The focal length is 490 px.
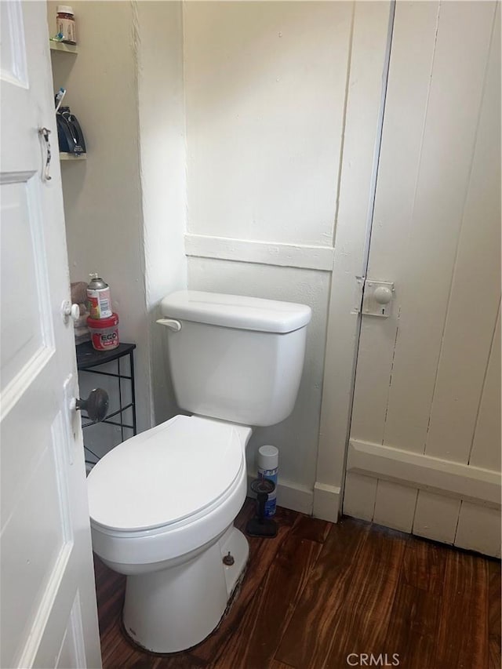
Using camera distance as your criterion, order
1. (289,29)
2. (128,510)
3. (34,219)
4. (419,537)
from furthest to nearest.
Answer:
(419,537) → (289,29) → (128,510) → (34,219)

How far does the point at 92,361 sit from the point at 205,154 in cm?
74

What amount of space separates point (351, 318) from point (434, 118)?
591mm

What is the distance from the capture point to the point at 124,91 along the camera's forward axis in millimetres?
1397

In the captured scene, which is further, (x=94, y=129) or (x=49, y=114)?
(x=94, y=129)

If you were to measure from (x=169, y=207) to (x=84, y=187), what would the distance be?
266 mm

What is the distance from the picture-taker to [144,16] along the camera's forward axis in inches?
53.2

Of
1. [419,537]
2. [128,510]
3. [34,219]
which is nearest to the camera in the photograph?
[34,219]

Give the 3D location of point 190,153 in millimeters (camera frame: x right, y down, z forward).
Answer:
(-194, -586, 1591)

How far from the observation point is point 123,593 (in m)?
1.44

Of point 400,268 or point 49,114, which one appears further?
point 400,268

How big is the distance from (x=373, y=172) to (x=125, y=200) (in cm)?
74

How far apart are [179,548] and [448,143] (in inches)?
47.8

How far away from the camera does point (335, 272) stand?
1497 mm

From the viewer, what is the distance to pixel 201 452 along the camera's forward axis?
134 cm

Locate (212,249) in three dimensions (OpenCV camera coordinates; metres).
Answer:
(-0.13, -0.29, 1.65)

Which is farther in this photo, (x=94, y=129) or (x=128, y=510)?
(x=94, y=129)

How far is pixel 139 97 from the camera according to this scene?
1389mm

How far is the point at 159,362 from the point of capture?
5.63 feet

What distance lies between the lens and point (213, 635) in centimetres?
132

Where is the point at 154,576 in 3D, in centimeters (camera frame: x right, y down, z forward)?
(-25, 62, 125)

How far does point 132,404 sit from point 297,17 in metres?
1.29

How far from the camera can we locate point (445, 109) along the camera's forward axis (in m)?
1.28
